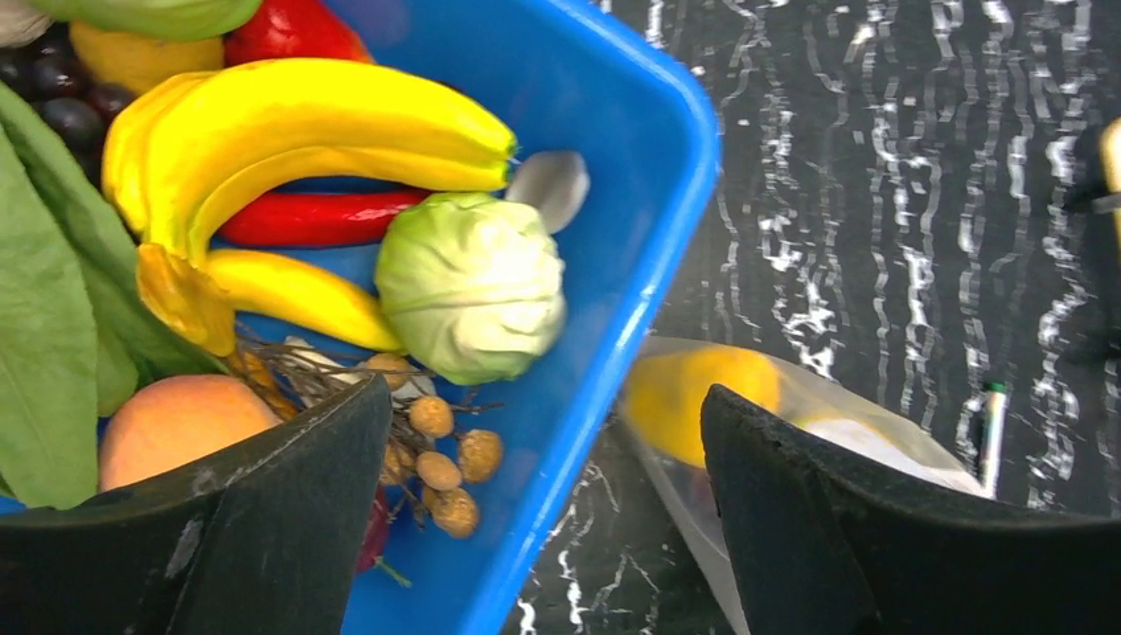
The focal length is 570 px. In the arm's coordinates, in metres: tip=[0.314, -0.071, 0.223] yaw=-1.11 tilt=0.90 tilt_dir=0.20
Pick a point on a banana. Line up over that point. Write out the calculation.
Banana: at (278, 287)
Going straight down, the gripper lands at: (465, 360)
Gap right in the picture ≈ -0.087 m
Gap up in the picture ≈ 0.036 m
Picture right, in the arm's axes = (cos(yaw), sin(yaw)) = (cos(-1.11), sin(-1.11)) = (0.445, -0.896)
Picture up, in the arm's axes = (-sin(yaw), cos(yaw)) = (0.896, 0.445)
Move = gap right × picture right + gap up × picture up = -0.087 × (0.445, -0.896) + 0.036 × (0.896, 0.445) = (-0.006, 0.094) m
Target = tip + move = (0.314, -0.071) + (-0.006, 0.094) = (0.308, 0.023) m
Length of the move = √((-0.006)² + 0.094²) = 0.094 m
Lined up before the move (within 0.02 m)? 0.094 ≥ 0.02, so no
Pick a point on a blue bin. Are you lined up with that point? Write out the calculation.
Blue bin: at (590, 93)
Going straight down, the gripper lands at: (465, 360)
Gap right in the picture ≈ 0.057 m
Gap up in the picture ≈ 0.127 m
Picture right, in the arm's axes = (cos(yaw), sin(yaw)) = (cos(-1.11), sin(-1.11)) = (0.445, -0.896)
Picture up, in the arm's axes = (-sin(yaw), cos(yaw)) = (0.896, 0.445)
Move = gap right × picture right + gap up × picture up = 0.057 × (0.445, -0.896) + 0.127 × (0.896, 0.445) = (0.139, 0.005) m
Target = tip + move = (0.314, -0.071) + (0.139, 0.005) = (0.453, -0.066) m
Length of the move = √(0.139² + 0.005²) = 0.139 m
Lined up (within 0.02 m)? 0.139 ≥ 0.02, so no
